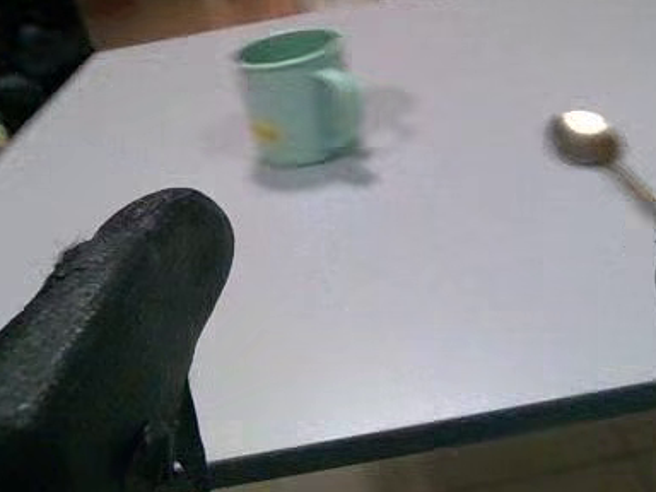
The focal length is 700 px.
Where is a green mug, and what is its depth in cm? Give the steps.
Position in the image: (298, 94)
Edges: (246, 112), (355, 84)
Size in pixels = √((355 - 246)² + (112 - 84)²) = 113 px
Physical size ≈ 7.2 cm
Distance from the camera = focal length · physical size / size in pixels = 700 · 7.2 / 113 = 44.6 cm
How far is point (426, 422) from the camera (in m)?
0.267
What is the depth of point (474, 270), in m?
0.343
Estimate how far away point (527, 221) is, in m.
0.372
